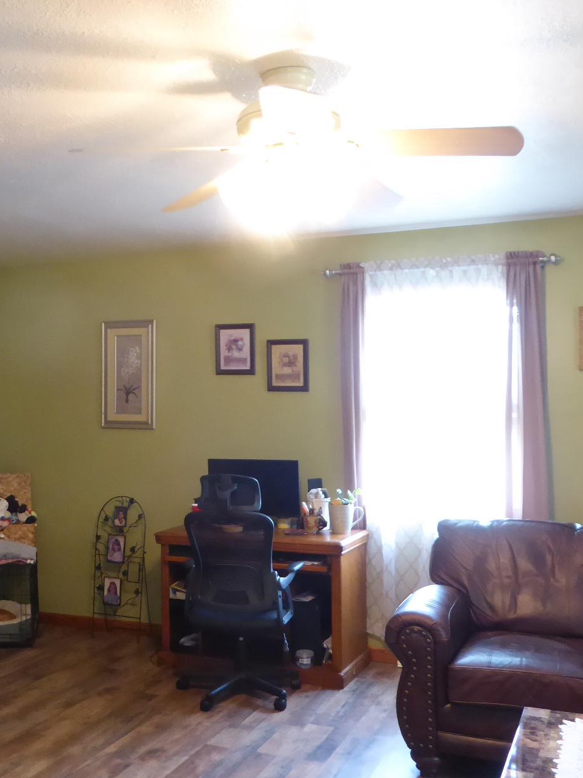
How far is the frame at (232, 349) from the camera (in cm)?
538.4
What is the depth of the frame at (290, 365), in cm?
523.6
